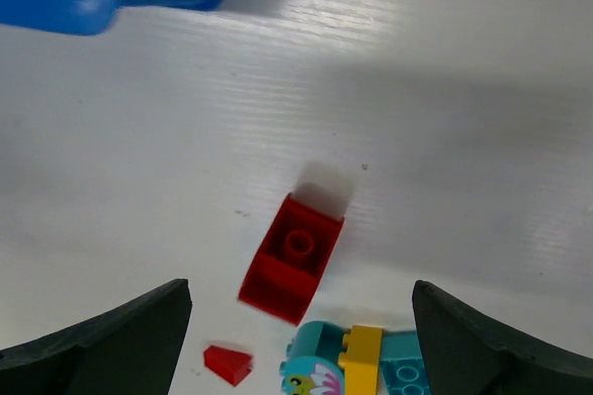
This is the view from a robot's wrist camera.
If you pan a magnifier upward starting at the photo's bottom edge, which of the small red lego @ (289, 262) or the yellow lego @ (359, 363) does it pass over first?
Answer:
The yellow lego.
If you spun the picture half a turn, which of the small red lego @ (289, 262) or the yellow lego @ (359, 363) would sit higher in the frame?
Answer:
The yellow lego.
